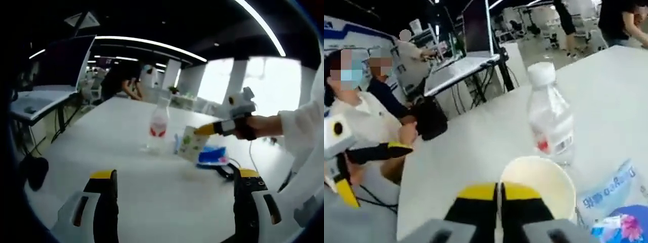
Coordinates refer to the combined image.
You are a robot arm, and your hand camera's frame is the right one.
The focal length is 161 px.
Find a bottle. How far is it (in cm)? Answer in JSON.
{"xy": [550, 118], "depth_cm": 18.3}
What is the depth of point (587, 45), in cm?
299.4
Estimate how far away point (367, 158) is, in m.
0.212
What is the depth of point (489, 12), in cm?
42.6
